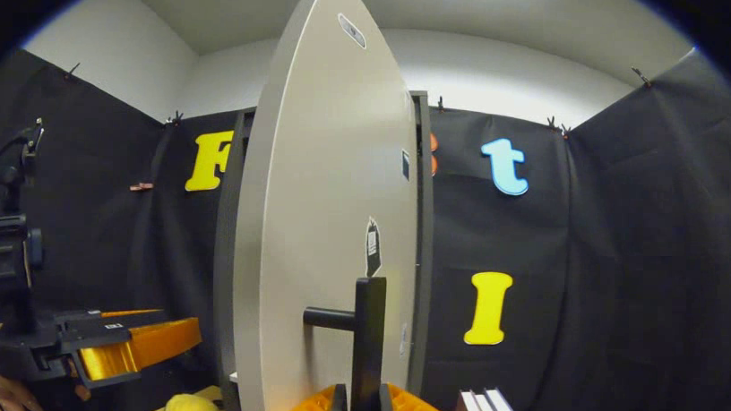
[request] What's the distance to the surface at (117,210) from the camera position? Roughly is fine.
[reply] Around 85 centimetres.
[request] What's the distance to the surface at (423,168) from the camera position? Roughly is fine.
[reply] Around 44 centimetres.
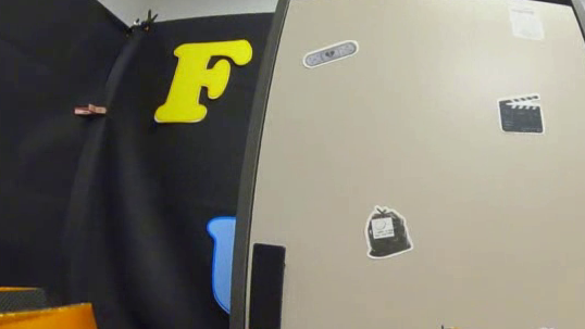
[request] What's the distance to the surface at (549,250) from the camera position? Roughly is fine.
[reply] Around 23 centimetres.
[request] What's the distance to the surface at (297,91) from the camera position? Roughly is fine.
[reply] Around 36 centimetres.
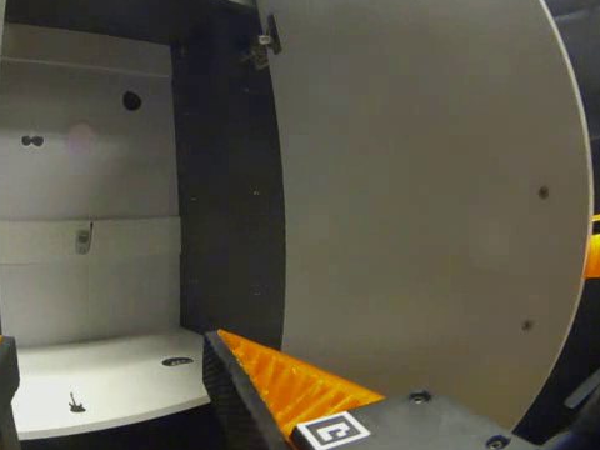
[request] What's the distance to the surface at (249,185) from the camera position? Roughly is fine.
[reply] Around 56 centimetres.
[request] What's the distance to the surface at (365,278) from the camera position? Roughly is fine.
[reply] Around 45 centimetres.
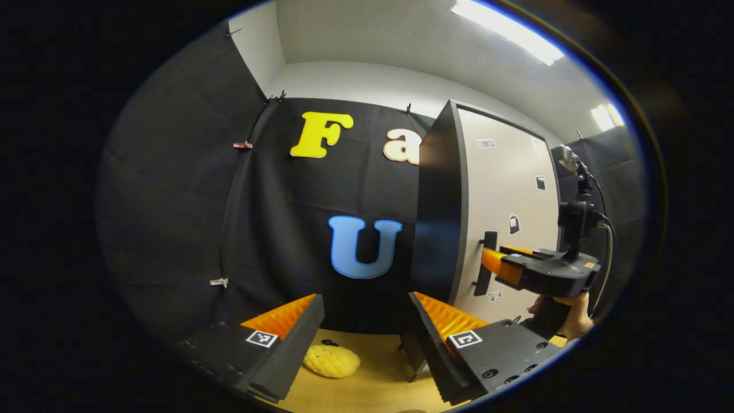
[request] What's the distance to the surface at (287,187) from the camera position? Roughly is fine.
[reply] Around 75 centimetres.
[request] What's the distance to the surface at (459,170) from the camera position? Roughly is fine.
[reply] Around 35 centimetres.
